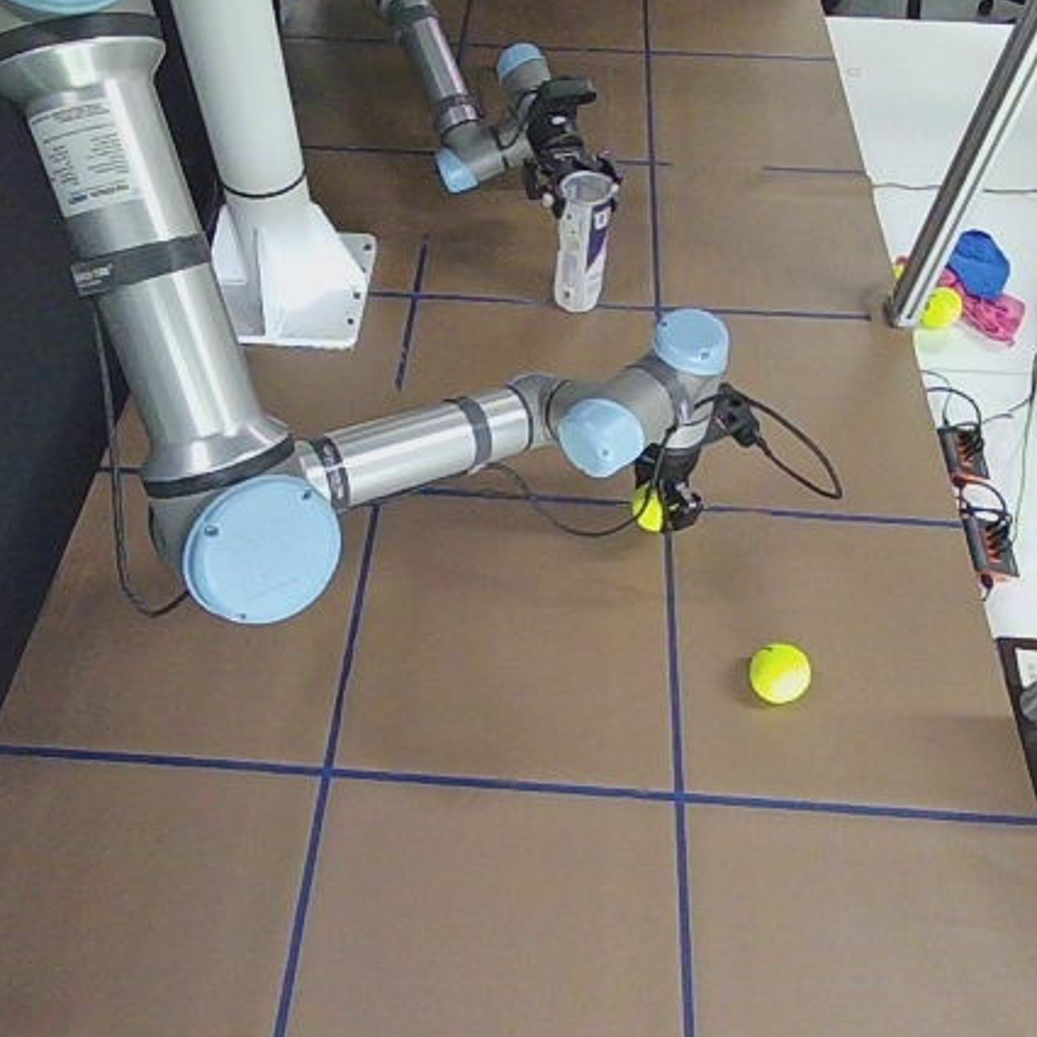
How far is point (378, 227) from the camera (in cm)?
157.8
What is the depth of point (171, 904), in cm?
94.1
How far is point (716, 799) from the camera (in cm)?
100.4
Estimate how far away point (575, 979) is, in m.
0.900
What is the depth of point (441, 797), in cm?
100.4
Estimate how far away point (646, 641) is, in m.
1.118
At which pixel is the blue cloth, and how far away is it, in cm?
(982, 266), 164.8 cm
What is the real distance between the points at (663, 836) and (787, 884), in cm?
13.6
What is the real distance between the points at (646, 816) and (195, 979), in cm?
49.3
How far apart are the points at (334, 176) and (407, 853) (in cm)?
123.1
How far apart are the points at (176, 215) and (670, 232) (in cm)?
113.4
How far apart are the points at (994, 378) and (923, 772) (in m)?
0.800
